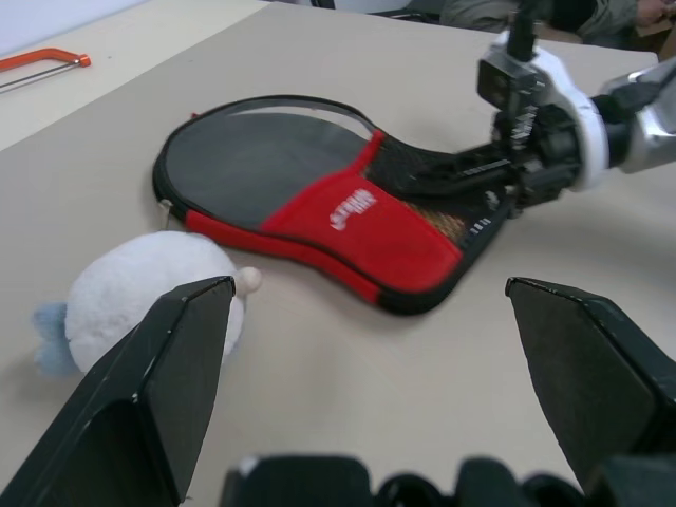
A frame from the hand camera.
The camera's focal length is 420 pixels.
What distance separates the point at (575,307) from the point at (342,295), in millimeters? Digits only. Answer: 191
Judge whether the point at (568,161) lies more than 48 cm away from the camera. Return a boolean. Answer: false
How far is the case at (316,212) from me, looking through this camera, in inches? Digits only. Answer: 11.1
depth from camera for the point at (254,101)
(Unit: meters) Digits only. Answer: 0.411
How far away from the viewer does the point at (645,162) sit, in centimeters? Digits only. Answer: 24.9
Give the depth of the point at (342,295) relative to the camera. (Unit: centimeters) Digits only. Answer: 26.2
